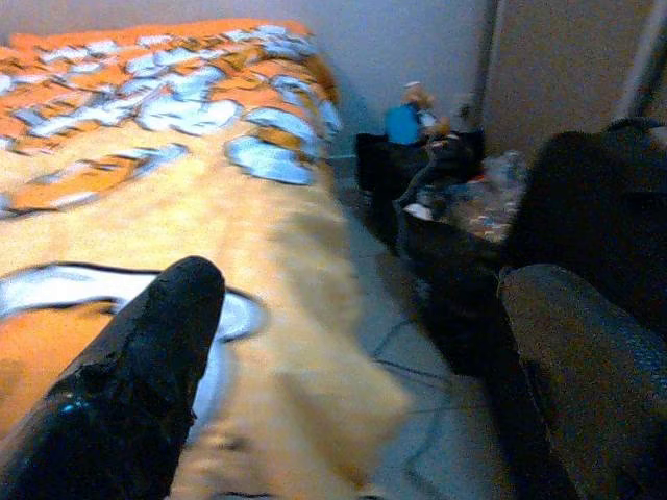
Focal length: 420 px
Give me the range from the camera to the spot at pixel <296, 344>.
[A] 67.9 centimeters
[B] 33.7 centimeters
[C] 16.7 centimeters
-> [B] 33.7 centimeters
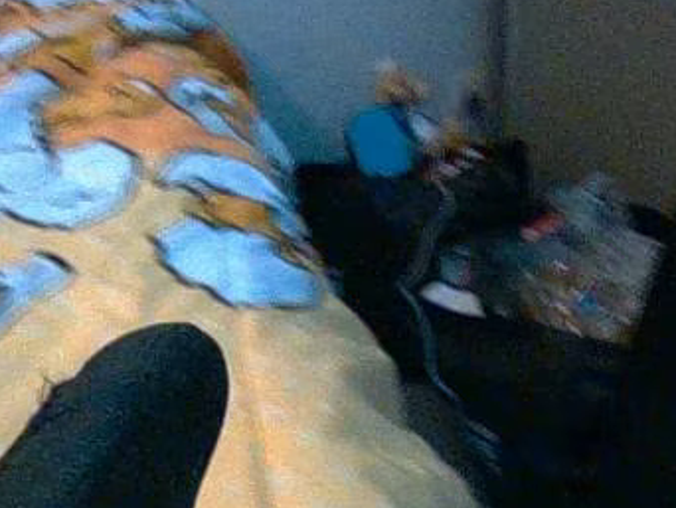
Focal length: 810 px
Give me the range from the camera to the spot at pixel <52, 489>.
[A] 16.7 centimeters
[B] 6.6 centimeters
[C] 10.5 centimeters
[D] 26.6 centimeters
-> [B] 6.6 centimeters
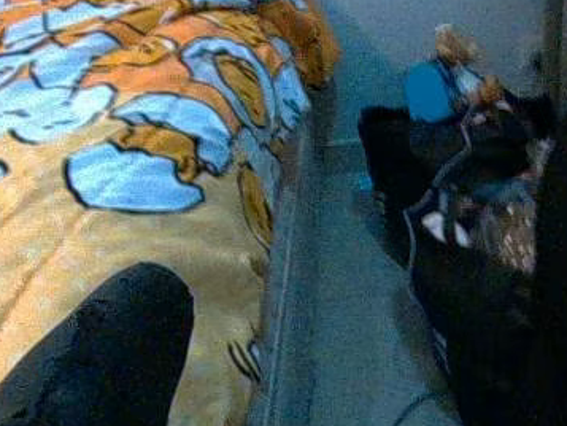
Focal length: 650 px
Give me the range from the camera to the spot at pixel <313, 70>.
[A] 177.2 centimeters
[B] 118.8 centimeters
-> [B] 118.8 centimeters
